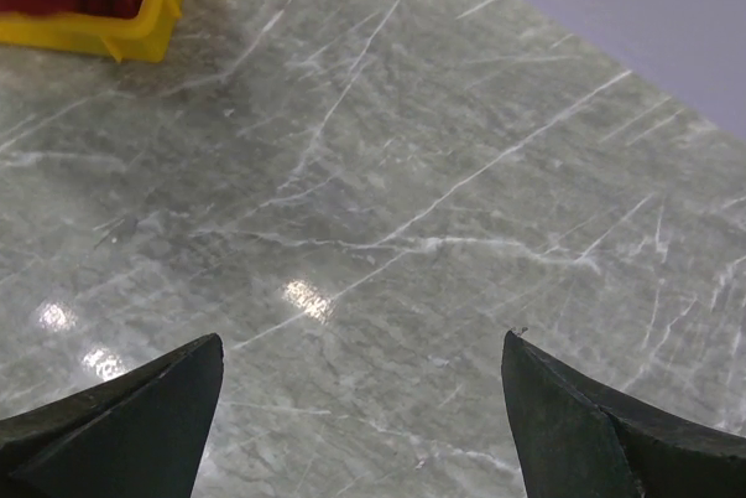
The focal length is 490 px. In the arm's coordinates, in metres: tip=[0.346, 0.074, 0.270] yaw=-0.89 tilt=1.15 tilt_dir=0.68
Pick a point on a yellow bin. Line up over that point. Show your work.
Yellow bin: at (140, 37)
Going straight down, the gripper lands at: (371, 393)
Offset right in the picture ≈ -0.206 m
Offset up in the picture ≈ 0.300 m
Picture right, in the arm's axes = (cos(yaw), sin(yaw)) = (cos(-0.89), sin(-0.89)) = (0.629, -0.777)
Picture up, in the arm's axes = (-sin(yaw), cos(yaw)) = (0.777, 0.629)
Move = offset right · picture right + offset up · picture up = -0.206 · (0.629, -0.777) + 0.300 · (0.777, 0.629) = (0.104, 0.349) m
Target = tip + move = (0.346, 0.074) + (0.104, 0.349) = (0.450, 0.423) m
Distance to move = √(0.104² + 0.349²) = 0.364 m
Lined up before the move (within 0.02 m)? 0.364 ≥ 0.02, so no
